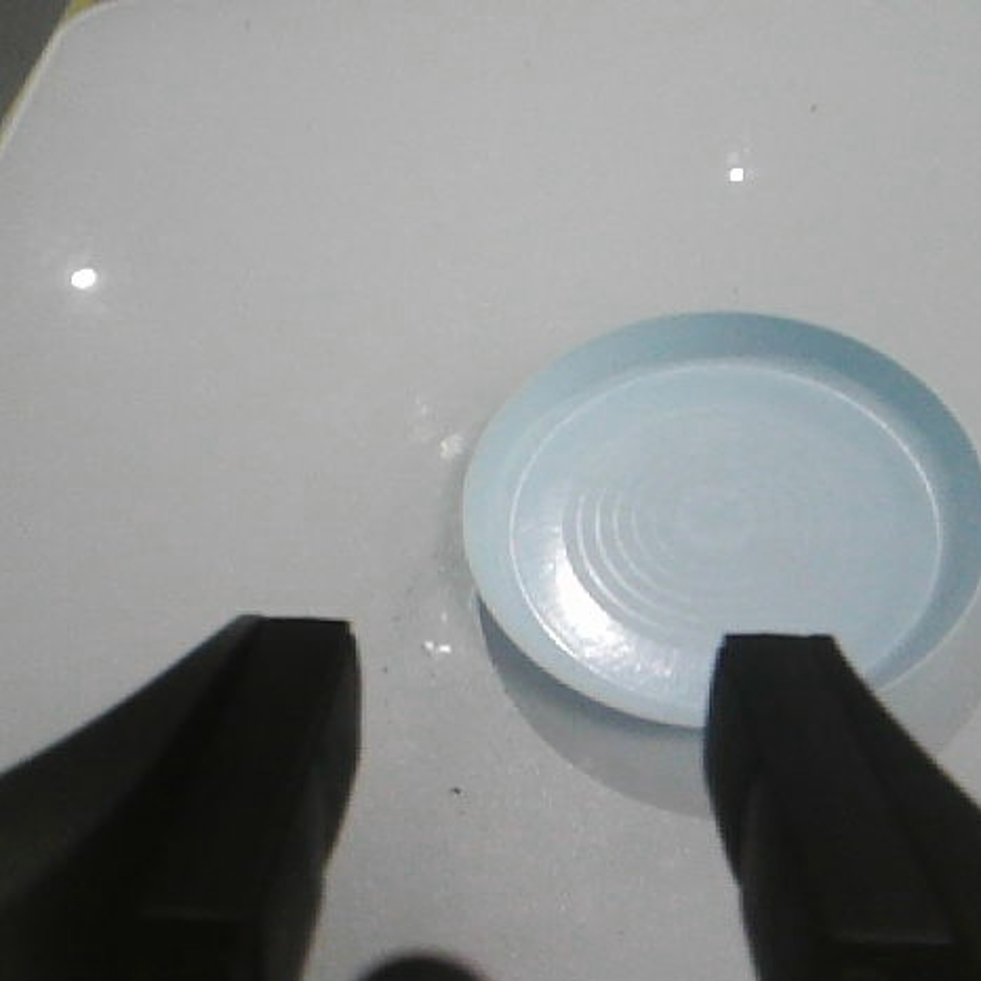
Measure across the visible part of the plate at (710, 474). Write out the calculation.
Physical span ≈ 18.8 cm
Opposite edges: (471, 567), (974, 456)
Span in pixels = √((974 - 471)² + (567 - 456)²) = 515 px
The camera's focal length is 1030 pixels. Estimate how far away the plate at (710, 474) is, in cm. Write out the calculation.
Distance = focal length × physical span / span in pixels = 1030 × 18.8 / 515 = 37.6 cm
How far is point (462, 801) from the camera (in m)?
0.334
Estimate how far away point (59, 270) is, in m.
0.545
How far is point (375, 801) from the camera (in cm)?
33.9
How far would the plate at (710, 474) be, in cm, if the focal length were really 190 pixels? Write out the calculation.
Distance = focal length × physical span / span in pixels = 190 × 18.8 / 515 = 6.9 cm
